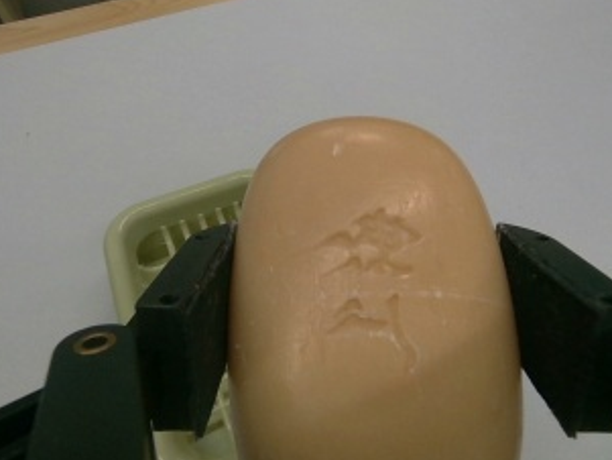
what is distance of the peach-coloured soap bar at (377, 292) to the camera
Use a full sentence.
The camera sees the peach-coloured soap bar at (377, 292) at a depth of 7.6 centimeters.
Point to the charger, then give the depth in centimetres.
I'd need a view that shows the charger, and this one doesn't.
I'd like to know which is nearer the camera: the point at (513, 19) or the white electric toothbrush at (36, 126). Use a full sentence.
I don't see a white electric toothbrush.
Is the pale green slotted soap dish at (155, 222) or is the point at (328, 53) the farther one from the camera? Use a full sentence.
Between the point at (328, 53) and the pale green slotted soap dish at (155, 222), the one that lies farther from the camera is the point at (328, 53).
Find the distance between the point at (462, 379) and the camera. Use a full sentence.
From the viewpoint of this photo, the point at (462, 379) is 7.2 centimeters away.
